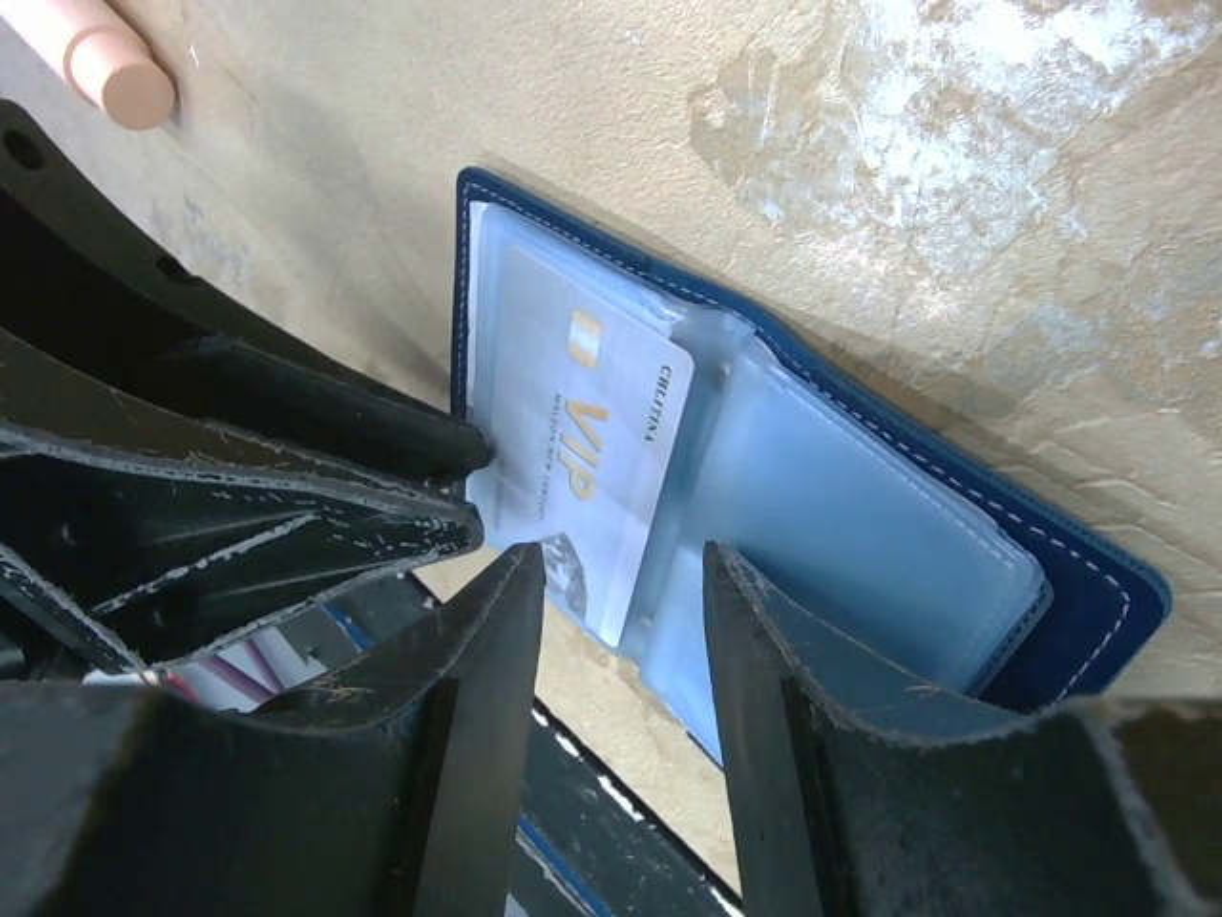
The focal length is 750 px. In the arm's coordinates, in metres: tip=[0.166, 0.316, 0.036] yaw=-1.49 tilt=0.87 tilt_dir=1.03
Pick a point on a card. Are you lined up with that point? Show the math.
Card: at (602, 449)
Spot straight below the gripper: (666, 535)
Error right in the image ≈ -0.016 m
Error up in the image ≈ 0.015 m
Image right, in the arm's axes = (cos(yaw), sin(yaw)) = (cos(-1.49), sin(-1.49)) = (0.081, -0.997)
Image up, in the arm's axes = (-sin(yaw), cos(yaw)) = (0.997, 0.081)
Move = error right * image right + error up * image up = -0.016 * (0.081, -0.997) + 0.015 * (0.997, 0.081) = (0.014, 0.017) m
New position = tip + move = (0.166, 0.316) + (0.014, 0.017) = (0.180, 0.333) m
Distance to move = sqrt(0.014^2 + 0.017^2) = 0.022 m
Lined up (within 0.02 m)? 0.022 >= 0.02, so no
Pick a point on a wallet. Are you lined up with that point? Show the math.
Wallet: at (1089, 595)
Spot straight below the gripper: (666, 535)
Error right in the image ≈ 0.077 m
Error up in the image ≈ 0.016 m, after correcting for the viewing angle (in raw pixels, the point is below the landing spot)
Image right, in the arm's axes = (cos(yaw), sin(yaw)) = (cos(-1.49), sin(-1.49)) = (0.081, -0.997)
Image up, in the arm's axes = (-sin(yaw), cos(yaw)) = (0.997, 0.081)
Move = error right * image right + error up * image up = 0.077 * (0.081, -0.997) + 0.016 * (0.997, 0.081) = (0.022, -0.075) m
New position = tip + move = (0.166, 0.316) + (0.022, -0.075) = (0.188, 0.241) m
Distance to move = sqrt(0.022^2 + (-0.075)^2) = 0.078 m
Lined up (within 0.02 m)? 0.078 >= 0.02, so no
